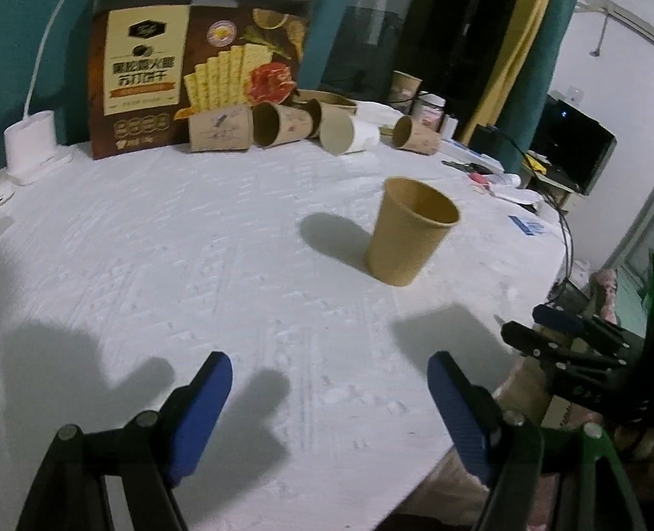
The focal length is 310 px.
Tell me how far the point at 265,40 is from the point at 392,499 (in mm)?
540

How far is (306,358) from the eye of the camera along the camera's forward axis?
0.650ft

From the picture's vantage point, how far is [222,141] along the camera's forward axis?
1.240 feet

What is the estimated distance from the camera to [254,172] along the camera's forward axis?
0.374 metres

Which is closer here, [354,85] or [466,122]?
[466,122]

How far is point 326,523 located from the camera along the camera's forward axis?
120 mm

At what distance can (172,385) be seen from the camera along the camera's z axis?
15.8 cm

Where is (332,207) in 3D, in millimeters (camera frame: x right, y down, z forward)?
(7, -67, 348)

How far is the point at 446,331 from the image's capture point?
0.247 metres

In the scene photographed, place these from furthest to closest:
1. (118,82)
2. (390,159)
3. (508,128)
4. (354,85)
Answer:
(354,85), (508,128), (390,159), (118,82)

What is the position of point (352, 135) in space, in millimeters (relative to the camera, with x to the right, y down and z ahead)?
(39, -200, 439)

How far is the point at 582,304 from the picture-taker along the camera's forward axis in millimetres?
1433

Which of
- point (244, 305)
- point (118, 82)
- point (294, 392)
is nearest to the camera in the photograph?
point (294, 392)

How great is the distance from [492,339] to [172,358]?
0.880 feet

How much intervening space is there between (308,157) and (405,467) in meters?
0.415

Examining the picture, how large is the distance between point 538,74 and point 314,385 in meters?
1.280

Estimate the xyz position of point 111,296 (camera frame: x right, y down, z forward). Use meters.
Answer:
(-0.163, 0.022, 0.188)

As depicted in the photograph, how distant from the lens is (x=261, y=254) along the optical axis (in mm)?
264

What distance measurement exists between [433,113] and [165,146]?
0.605 m

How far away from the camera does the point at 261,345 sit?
0.197 m

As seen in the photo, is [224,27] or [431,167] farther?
[431,167]

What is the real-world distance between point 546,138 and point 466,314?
5.979 ft

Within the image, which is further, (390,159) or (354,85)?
(354,85)
